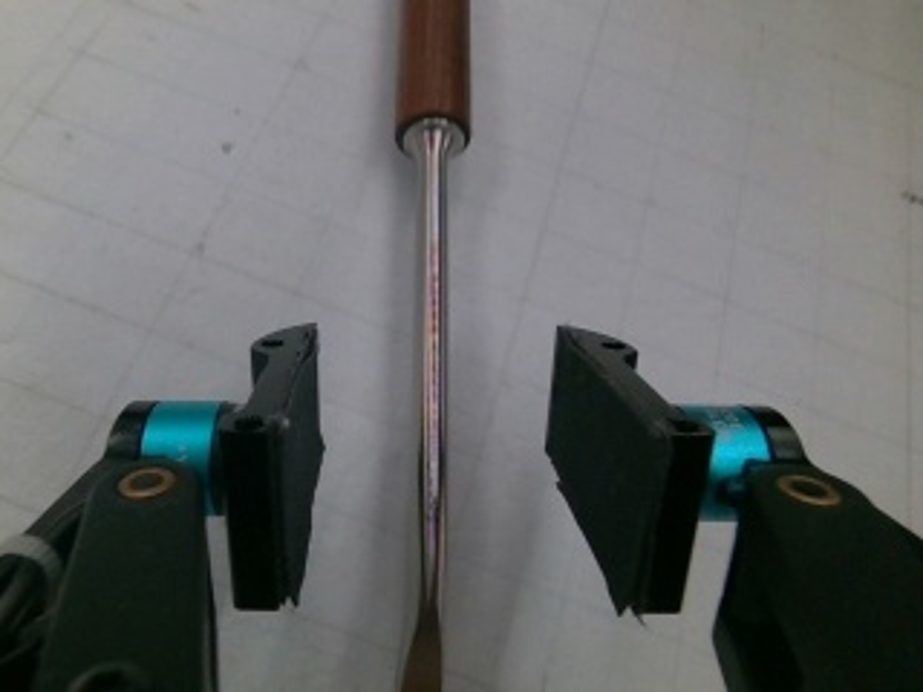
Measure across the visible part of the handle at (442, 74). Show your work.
Real span ≈ 1.6 cm
Endpoints: (399, 74), (468, 74)
Span in the image = 468 - 399 = 69 px
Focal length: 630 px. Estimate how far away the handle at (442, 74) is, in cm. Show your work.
Depth = focal length × real span / span in the image = 630 × 1.6 / 69 = 14.6 cm
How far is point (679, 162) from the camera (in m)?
0.17
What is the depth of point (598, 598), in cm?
12.3
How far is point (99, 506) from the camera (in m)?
0.06
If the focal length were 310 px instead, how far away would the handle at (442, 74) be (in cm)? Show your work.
Depth = focal length × real span / span in the image = 310 × 1.6 / 69 = 7.2 cm
